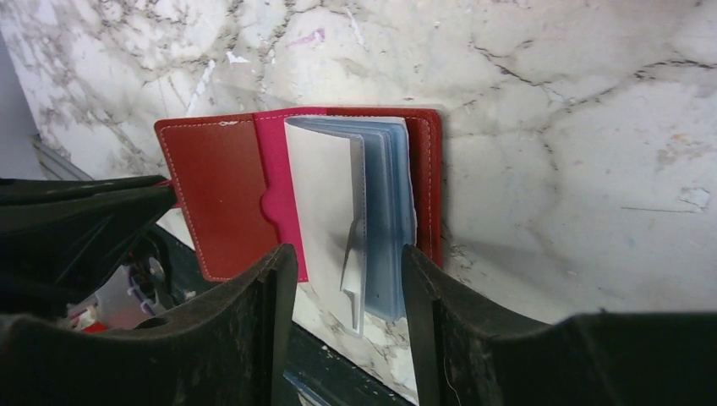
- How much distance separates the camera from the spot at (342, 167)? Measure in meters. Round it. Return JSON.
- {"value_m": 0.14}
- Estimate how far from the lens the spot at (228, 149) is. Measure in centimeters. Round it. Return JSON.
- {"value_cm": 19}
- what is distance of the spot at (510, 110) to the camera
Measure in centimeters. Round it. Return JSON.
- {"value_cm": 13}
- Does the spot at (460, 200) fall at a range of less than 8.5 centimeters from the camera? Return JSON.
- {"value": false}
